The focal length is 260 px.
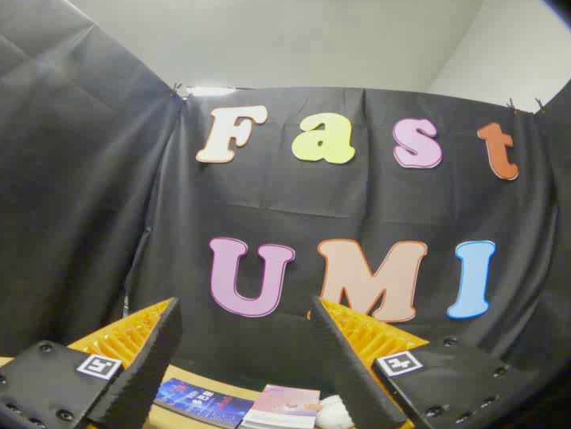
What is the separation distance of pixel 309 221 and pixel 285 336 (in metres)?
0.463

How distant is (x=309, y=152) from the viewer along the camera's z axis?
37.62 inches

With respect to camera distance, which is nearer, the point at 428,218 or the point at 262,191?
the point at 428,218

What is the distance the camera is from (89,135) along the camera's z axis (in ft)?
2.291

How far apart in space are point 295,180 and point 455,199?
1.993 feet

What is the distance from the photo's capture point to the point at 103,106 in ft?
2.400

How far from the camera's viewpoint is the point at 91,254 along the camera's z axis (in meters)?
0.755

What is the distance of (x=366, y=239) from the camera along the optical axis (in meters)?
0.836

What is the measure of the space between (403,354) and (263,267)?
2.674ft

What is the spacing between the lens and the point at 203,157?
1.037 metres

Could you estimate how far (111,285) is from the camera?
0.828 metres

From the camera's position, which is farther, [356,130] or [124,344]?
[356,130]

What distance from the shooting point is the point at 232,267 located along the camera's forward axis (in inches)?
35.19

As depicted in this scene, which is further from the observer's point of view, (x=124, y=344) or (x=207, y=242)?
(x=207, y=242)

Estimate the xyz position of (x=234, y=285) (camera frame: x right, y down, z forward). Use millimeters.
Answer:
(-173, 287, 876)

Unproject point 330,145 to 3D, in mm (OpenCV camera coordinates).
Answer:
(177, -294, 946)

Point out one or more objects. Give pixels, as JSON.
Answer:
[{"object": "pink cover", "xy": [281, 415]}, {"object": "dark blue booklet", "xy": [202, 403]}]

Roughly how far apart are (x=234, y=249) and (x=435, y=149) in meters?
0.870
